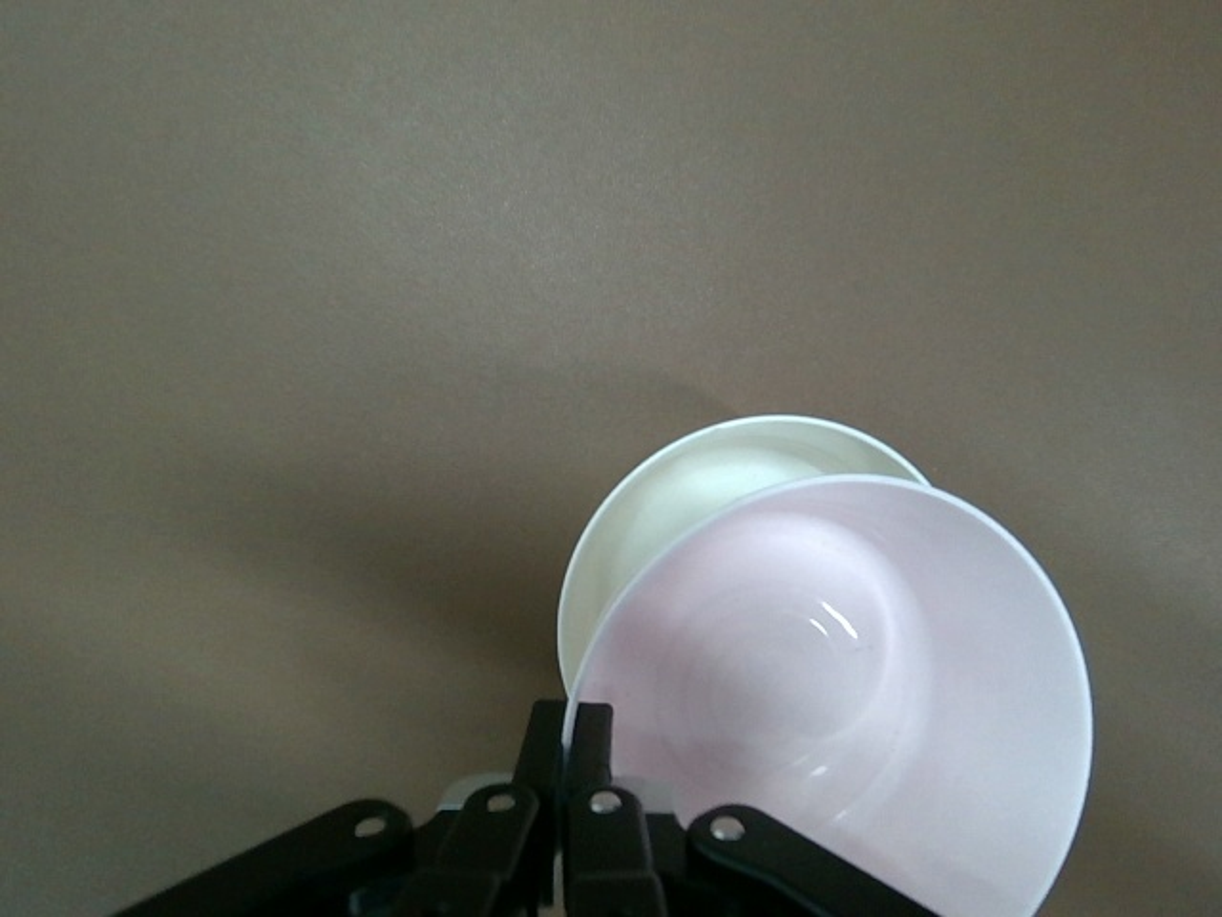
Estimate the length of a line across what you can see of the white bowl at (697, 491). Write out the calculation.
Physical size ≈ 10.4 cm
Edges: (560, 603), (857, 431)
Size in the image = √((857 - 560)² + (603 - 431)²) = 343 px
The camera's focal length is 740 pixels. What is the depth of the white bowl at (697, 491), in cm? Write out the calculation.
Depth = focal length · physical size / size in the image = 740 · 10.4 / 343 = 22.4 cm
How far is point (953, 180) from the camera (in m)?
0.233
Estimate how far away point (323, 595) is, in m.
0.238
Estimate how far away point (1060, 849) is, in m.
0.152
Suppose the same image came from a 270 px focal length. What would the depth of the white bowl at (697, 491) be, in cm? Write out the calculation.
Depth = focal length · physical size / size in the image = 270 · 10.4 / 343 = 8.2 cm
